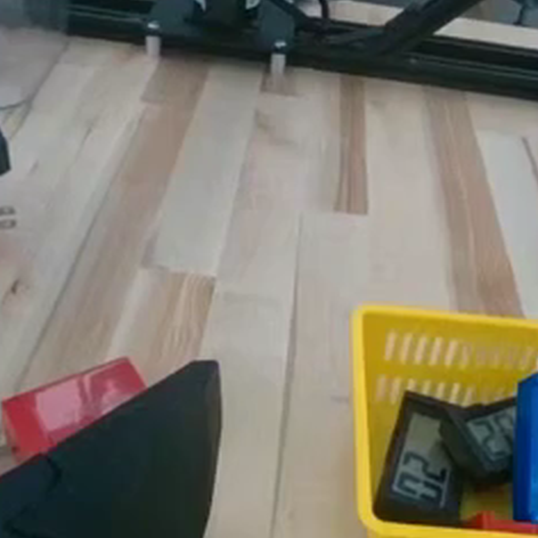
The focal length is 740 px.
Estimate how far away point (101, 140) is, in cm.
51.7
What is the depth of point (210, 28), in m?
0.638
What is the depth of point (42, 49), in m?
0.554
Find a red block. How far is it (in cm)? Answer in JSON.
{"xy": [44, 413], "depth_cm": 29.9}
